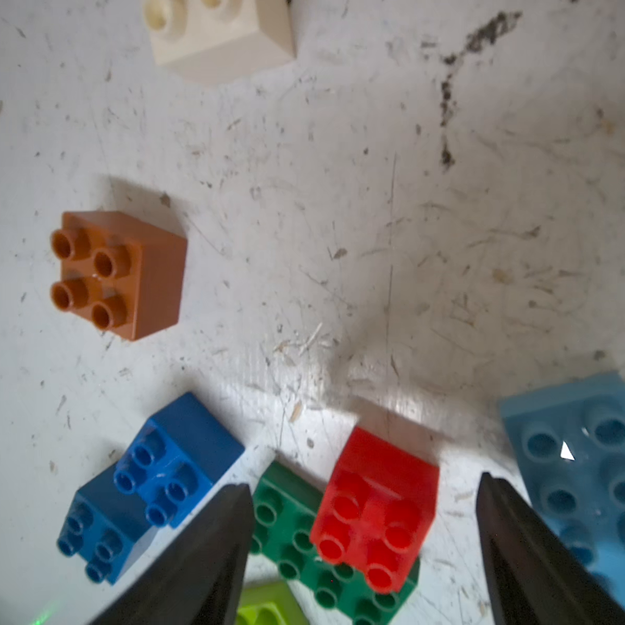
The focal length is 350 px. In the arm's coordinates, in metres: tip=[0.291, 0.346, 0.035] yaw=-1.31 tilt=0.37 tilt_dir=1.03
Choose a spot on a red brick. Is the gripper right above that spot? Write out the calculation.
Red brick: pixel (378, 522)
Going straight down, the gripper lands at: (368, 478)
Offset right in the image ~ 0.004 m
Offset up in the image ~ -0.012 m
Image right, in the arm's axes = (cos(yaw), sin(yaw)) = (cos(-1.31), sin(-1.31)) = (0.258, -0.966)
Image up, in the arm's axes = (-sin(yaw), cos(yaw)) = (0.966, 0.258)
Move = offset right * image right + offset up * image up = 0.004 * (0.258, -0.966) + (-0.012) * (0.966, 0.258) = (-0.011, -0.007) m
Goal = tip + move = (0.291, 0.346) + (-0.011, -0.007) = (0.280, 0.339) m
Distance to move = sqrt((-0.011)**2 + (-0.007)**2) = 0.013 m
Lined up (within 0.02 m)? 0.013 < 0.02, so yes
